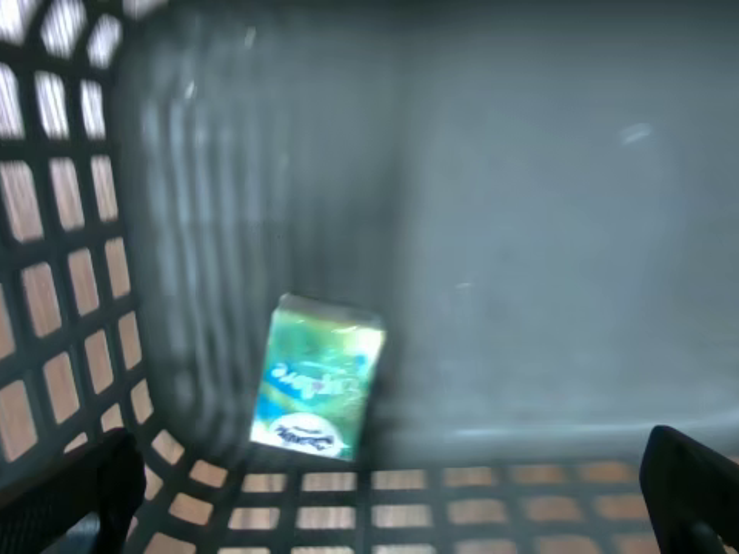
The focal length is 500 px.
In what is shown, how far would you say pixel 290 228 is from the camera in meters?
0.249

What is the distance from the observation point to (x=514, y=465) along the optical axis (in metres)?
0.263

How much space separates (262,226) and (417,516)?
6.27 inches

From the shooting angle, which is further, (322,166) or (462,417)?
(462,417)

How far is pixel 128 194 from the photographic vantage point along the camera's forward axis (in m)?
0.235

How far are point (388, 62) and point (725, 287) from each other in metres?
0.208

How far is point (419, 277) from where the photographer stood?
0.254 m

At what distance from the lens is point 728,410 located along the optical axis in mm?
270

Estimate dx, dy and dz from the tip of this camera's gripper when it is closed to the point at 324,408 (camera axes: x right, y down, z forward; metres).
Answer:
(-0.025, 0.030, 0.148)

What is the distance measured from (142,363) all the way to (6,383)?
0.080 meters

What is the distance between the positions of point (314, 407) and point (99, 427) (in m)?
0.092

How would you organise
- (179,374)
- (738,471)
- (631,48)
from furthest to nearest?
(179,374), (631,48), (738,471)

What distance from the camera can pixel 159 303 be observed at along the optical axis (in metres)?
0.257

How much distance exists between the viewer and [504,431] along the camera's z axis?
0.275 m

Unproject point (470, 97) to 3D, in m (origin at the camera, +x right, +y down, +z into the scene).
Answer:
(0.047, -0.084, 0.232)

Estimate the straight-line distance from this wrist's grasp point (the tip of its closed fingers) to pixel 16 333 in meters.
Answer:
0.147

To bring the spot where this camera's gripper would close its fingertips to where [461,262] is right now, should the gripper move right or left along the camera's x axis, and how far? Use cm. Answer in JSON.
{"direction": "right", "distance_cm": 4.3}

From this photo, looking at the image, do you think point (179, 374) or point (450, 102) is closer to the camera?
point (450, 102)

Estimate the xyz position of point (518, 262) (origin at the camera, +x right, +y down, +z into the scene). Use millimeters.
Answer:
(76, -7, 251)

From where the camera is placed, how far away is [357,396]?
24.1cm

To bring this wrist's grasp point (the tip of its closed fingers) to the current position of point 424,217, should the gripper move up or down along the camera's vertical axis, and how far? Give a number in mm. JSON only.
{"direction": "up", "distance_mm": 63}

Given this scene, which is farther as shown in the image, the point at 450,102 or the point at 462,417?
the point at 462,417

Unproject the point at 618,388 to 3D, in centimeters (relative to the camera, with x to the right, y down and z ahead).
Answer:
(13.8, 6.2, 26.9)

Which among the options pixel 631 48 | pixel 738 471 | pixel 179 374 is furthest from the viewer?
pixel 179 374

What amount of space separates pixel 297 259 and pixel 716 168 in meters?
0.212

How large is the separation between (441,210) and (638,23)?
12.2 centimetres

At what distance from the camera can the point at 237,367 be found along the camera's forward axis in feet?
0.882
